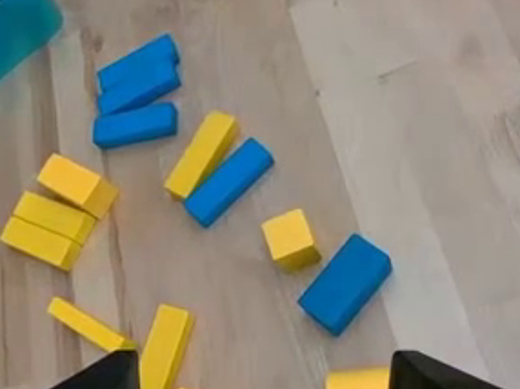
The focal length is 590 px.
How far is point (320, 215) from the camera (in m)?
0.431
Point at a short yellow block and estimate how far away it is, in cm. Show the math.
Location: (71, 179)
Opposite edges: (45, 165), (111, 204)
Apparent size = √((111 − 45)² + (204 − 165)²) = 77 px
Real size ≈ 6.7 cm
Depth = focal length × real size / apparent size = 590 × 6.7 / 77 = 51.3 cm
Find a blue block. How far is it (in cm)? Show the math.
Location: (357, 269)
Opposite edges: (317, 319), (376, 247)
Apparent size = √((376 − 317)² + (319 − 247)²) = 93 px
Real size ≈ 6.0 cm
Depth = focal length × real size / apparent size = 590 × 6.0 / 93 = 38.1 cm
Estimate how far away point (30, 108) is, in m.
0.576
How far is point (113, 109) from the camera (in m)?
0.520
